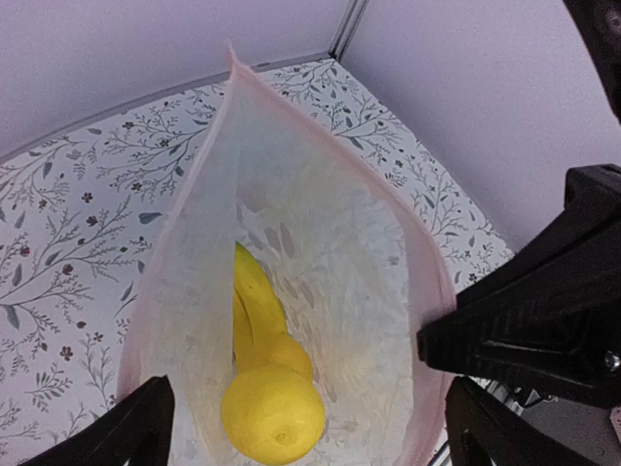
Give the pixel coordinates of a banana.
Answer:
(254, 296)

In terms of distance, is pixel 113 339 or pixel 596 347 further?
pixel 113 339

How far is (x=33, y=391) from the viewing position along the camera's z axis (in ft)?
0.90

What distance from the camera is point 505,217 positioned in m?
0.63

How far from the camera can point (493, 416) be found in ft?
0.22

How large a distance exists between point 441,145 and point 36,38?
0.76m

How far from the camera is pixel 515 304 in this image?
7.9cm

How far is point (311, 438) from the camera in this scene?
0.671 feet

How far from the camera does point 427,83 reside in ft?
2.14

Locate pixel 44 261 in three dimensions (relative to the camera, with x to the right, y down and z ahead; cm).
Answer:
(-34.0, 3.8, 34.6)

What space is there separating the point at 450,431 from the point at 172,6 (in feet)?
1.93

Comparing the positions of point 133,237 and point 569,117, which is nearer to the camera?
point 133,237

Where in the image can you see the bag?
(322, 200)

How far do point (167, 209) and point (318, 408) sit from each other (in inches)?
13.16

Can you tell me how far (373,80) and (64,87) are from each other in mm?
653

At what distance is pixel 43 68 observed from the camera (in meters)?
0.34

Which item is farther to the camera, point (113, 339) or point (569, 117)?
point (569, 117)

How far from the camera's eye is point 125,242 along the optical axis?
397 mm

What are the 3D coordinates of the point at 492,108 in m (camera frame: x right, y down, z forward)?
(0.352, -0.239, 0.568)
